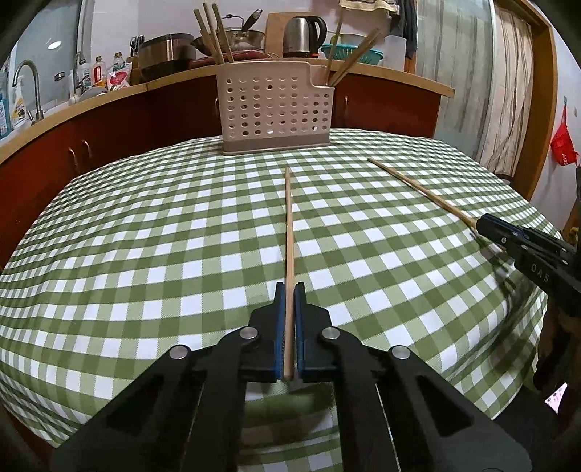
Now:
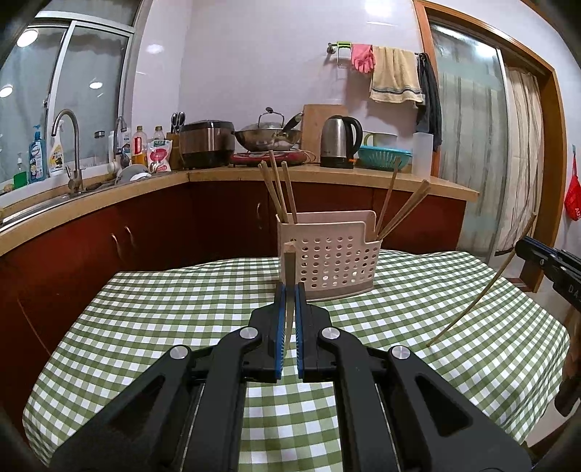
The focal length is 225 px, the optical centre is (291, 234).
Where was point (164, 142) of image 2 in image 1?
[123, 65]
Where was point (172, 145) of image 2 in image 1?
[131, 66]
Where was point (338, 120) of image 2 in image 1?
[302, 19]
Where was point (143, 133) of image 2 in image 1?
[102, 63]
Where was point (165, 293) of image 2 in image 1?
[110, 175]
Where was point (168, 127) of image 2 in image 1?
[128, 53]
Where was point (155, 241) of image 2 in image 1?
[114, 152]
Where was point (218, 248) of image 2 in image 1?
hidden
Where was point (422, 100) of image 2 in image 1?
[396, 10]
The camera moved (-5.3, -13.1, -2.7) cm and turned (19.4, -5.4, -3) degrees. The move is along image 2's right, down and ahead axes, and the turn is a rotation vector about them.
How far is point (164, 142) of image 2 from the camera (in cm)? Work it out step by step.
Match in image 1: (123, 65)
Lens distortion: too large to triangulate
Depth ≈ 97.4 cm
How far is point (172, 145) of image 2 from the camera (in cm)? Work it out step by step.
Match in image 1: (131, 66)
Lens distortion: too large to triangulate
Depth ≈ 102.6 cm
